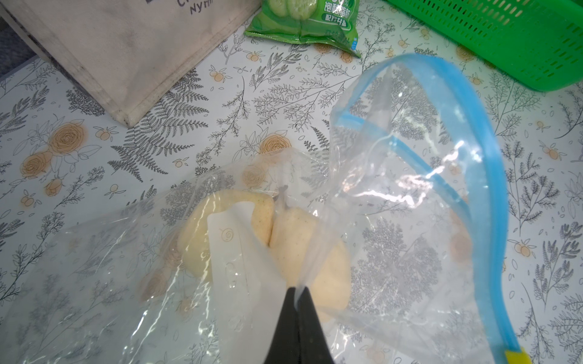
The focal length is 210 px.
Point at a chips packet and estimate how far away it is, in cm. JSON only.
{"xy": [298, 21], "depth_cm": 26.3}
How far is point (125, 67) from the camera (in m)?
0.220
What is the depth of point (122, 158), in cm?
24.3
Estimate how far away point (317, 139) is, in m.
0.261
